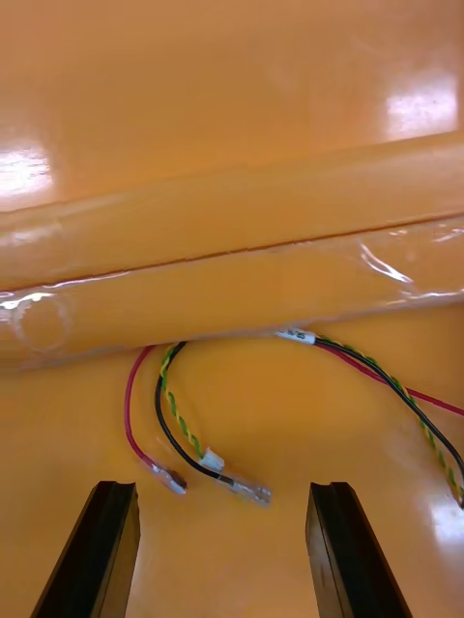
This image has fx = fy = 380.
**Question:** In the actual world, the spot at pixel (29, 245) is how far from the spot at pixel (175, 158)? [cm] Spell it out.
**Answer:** seven centimetres

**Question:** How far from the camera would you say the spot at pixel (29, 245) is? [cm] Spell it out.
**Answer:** seven centimetres

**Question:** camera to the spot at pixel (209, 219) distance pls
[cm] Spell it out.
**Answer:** seven centimetres

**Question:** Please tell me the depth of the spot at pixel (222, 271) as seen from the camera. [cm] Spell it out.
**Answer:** seven centimetres

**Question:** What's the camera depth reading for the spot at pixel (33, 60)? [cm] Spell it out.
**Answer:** thirteen centimetres

